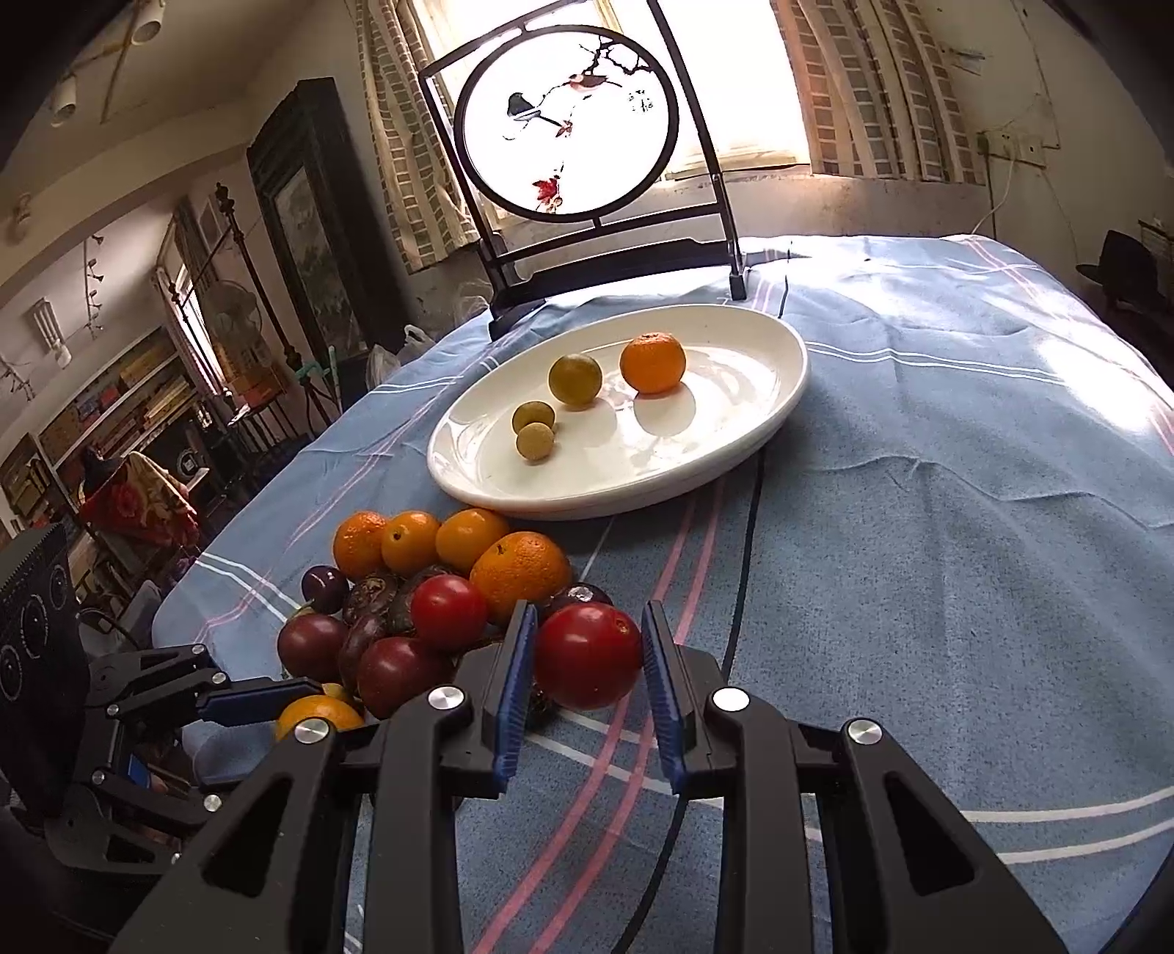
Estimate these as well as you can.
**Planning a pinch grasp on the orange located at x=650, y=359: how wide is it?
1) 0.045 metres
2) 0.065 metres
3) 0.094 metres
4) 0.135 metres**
1

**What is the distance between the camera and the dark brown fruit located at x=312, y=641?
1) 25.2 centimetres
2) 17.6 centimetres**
2

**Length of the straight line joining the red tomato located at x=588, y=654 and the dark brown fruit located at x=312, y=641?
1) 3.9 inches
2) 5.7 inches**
2

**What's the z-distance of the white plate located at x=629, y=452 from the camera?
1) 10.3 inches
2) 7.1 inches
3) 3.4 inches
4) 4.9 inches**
1

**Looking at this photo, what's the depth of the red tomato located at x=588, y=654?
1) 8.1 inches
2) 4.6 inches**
2

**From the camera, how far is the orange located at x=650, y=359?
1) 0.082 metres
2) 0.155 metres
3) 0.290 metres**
3

